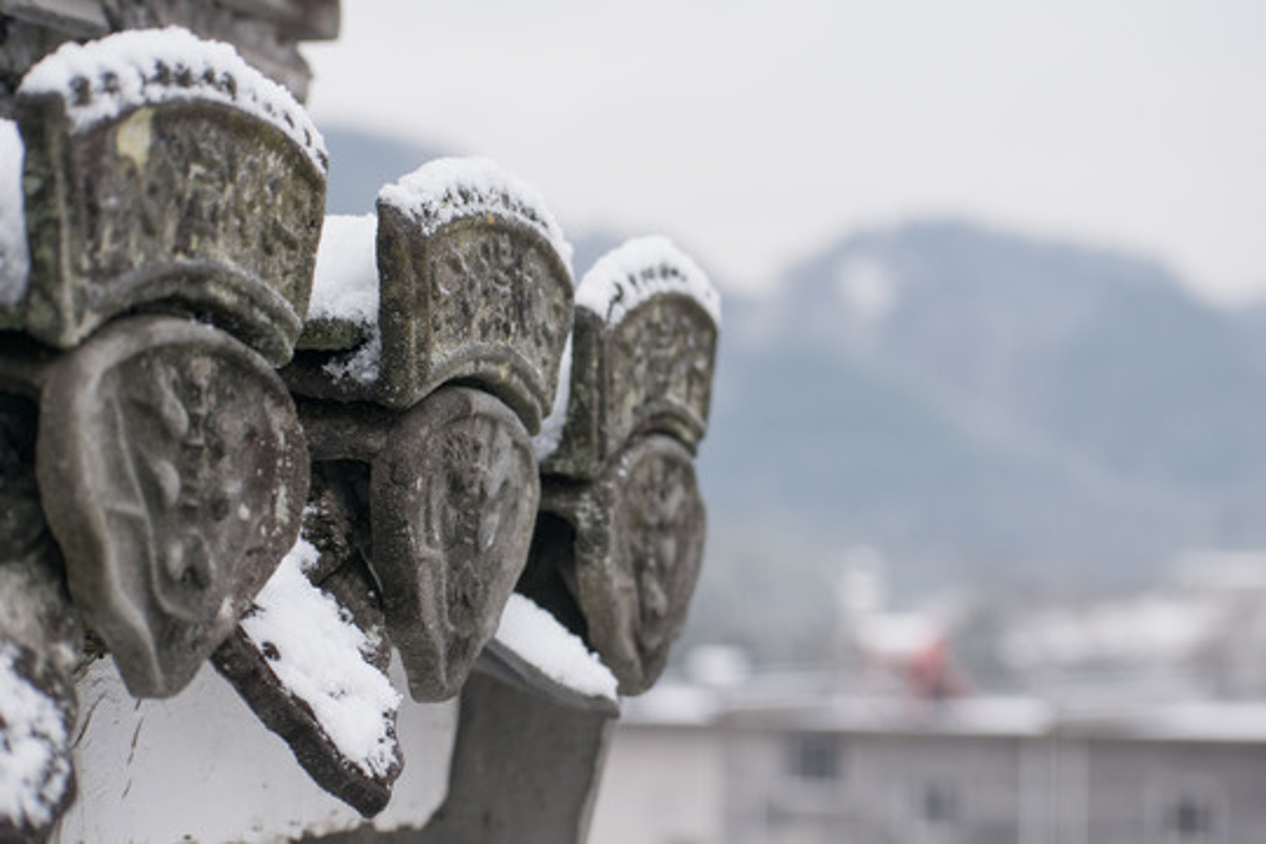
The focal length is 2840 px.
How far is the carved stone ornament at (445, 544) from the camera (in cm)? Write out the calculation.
Endpoints: (451, 386), (451, 698)
Physical size ≈ 11.4 cm
Size in the image = 698 - 386 = 312 px
Distance from the camera = focal length * physical size / size in the image = 2840 * 11.4 / 312 = 103.8 cm
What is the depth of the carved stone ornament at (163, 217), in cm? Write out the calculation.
Endpoints: (71, 43), (71, 347)
Physical size ≈ 9.2 cm
Size in the image = 347 - 43 = 304 px
Distance from the camera = focal length * physical size / size in the image = 2840 * 9.2 / 304 = 85.9 cm
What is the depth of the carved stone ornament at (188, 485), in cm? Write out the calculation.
Endpoints: (169, 316), (169, 698)
Physical size ≈ 11.8 cm
Size in the image = 698 - 316 = 382 px
Distance from the camera = focal length * physical size / size in the image = 2840 * 11.8 / 382 = 87.7 cm
